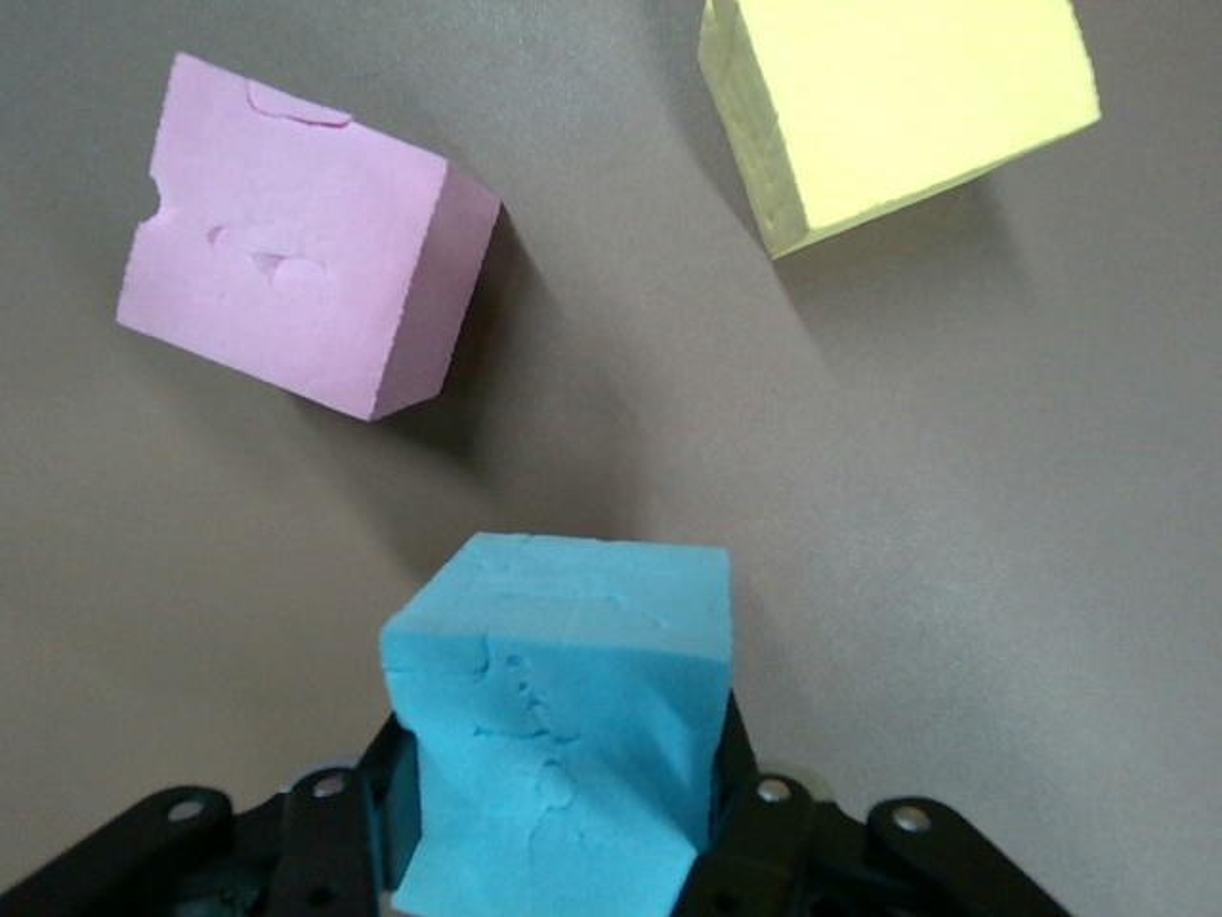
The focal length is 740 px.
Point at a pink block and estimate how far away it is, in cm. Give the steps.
Location: (308, 256)
Edge pixels: (252, 374), (347, 116)
Apparent size = sqrt((347 - 252)^2 + (374 - 116)^2) = 275 px
True size: about 6.0 cm
Distance from the camera = focal length * true size / apparent size = 740 * 6.0 / 275 = 16.1 cm
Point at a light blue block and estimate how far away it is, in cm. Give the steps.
Location: (558, 667)
Edge pixels: (403, 725), (720, 725)
Apparent size = 720 - 403 = 317 px
True size: about 5.7 cm
Distance from the camera = focal length * true size / apparent size = 740 * 5.7 / 317 = 13.3 cm
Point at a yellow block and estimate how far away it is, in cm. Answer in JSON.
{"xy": [863, 106], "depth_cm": 14.5}
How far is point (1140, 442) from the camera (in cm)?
21.5
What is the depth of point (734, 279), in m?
0.214
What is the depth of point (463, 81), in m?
0.208
